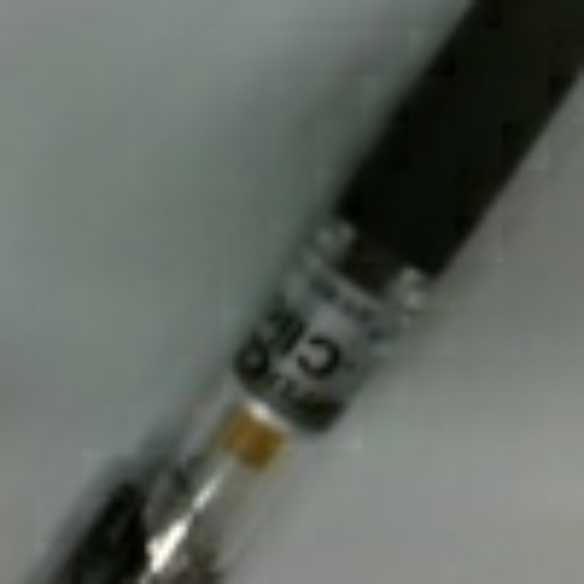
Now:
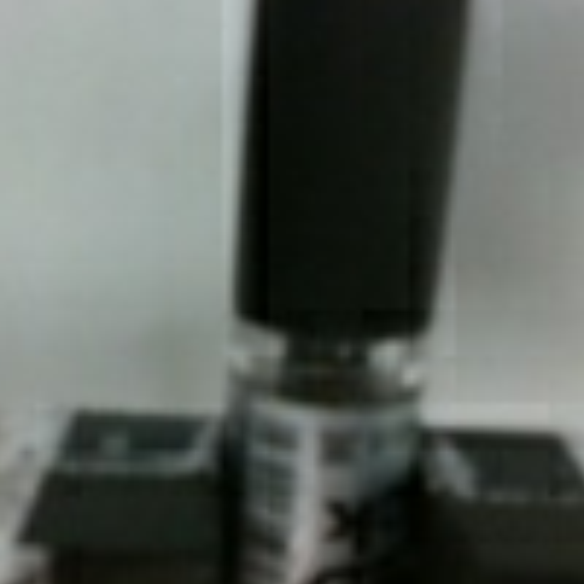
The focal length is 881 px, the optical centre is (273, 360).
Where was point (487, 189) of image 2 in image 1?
hidden
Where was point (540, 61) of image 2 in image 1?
hidden
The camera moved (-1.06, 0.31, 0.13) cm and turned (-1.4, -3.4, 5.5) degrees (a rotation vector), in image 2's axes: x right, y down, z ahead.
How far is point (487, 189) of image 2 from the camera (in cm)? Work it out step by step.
Same point in image 1: hidden, so can't triangulate
Estimated depth: about 17.4 cm
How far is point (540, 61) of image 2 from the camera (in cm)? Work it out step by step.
Same point in image 1: hidden, so can't triangulate
Estimated depth: about 16.9 cm
